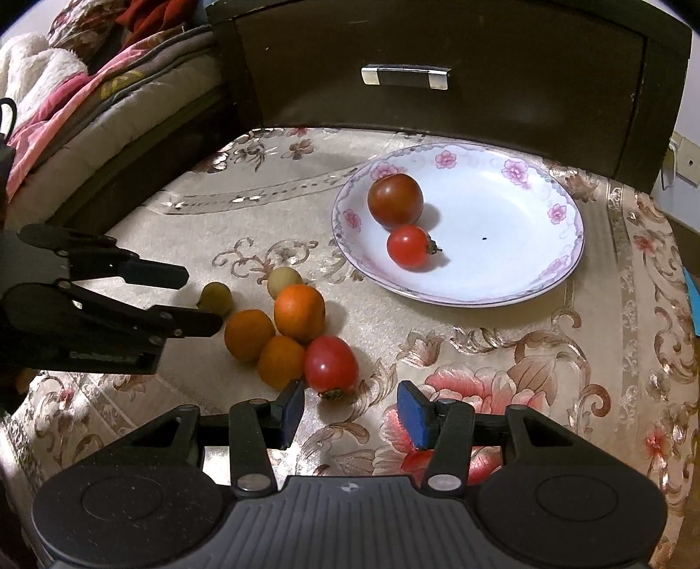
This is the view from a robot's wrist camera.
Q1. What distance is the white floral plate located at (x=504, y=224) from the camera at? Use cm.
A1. Depth: 22.0 centimetres.

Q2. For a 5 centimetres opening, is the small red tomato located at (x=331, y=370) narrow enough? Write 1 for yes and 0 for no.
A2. 1

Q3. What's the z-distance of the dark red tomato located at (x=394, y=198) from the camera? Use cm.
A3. That's 21.2 centimetres.

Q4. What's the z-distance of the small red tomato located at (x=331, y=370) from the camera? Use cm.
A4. Close to 16.4 centimetres.

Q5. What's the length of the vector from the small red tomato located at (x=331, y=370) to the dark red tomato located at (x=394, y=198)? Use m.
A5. ~0.124 metres

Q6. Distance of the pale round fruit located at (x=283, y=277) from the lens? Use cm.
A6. Estimated at 21.3 centimetres.

